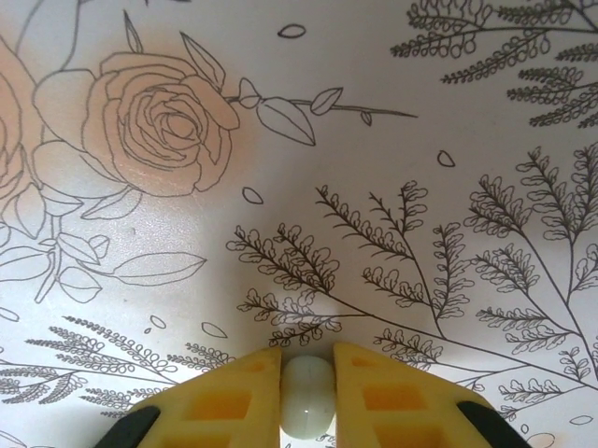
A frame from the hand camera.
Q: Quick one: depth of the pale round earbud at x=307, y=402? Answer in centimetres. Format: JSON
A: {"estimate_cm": 8}
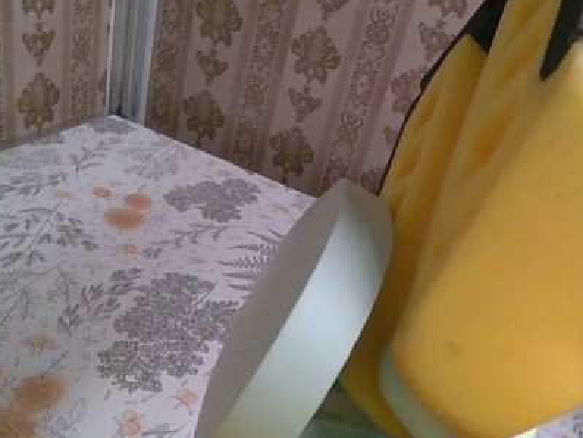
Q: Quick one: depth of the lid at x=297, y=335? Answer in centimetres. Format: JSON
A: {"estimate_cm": 6}
